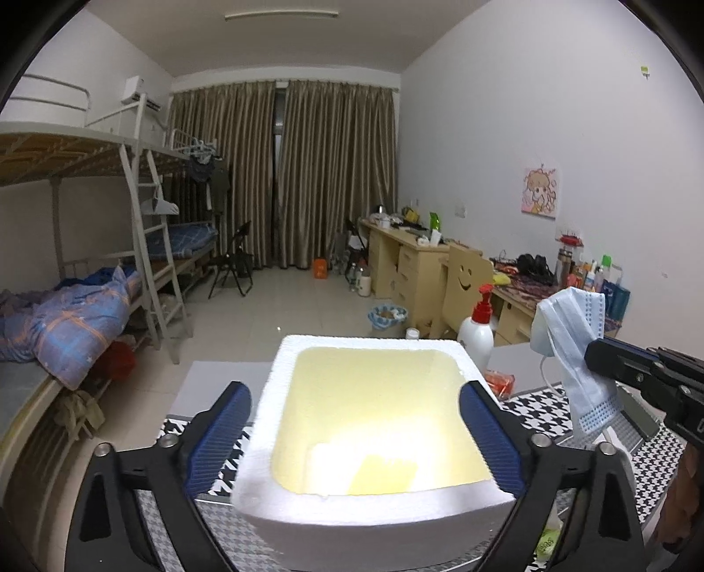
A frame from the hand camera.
**Question:** What's the as-the-crow-flies distance from the surface at (478, 240) to the surface at (422, 284)?
**Answer:** Roughly 0.64 m.

**Question:** From where this photo was taken, how far away is the surface at (411, 504)?
**Answer:** Roughly 0.11 m.

**Question:** In this picture, how far from the camera is the surface at (340, 153)?
**Answer:** Roughly 3.30 m.

**Question:** How far does the surface at (414, 273) sit from the surface at (340, 153)?
**Answer:** Roughly 2.41 m.

**Question:** If you measured straight from the surface at (411, 504) to the surface at (514, 108) with a ruler, what would you get?
**Answer:** Roughly 2.18 m.

**Question:** distance from camera to the surface at (478, 240)?
**Answer:** Roughly 1.96 m.

**Question:** When you look at this photo, can you tell me which of the two, the surface at (422, 284) or the surface at (506, 510), is positioned farther away from the camera that took it?
**Answer:** The surface at (422, 284).

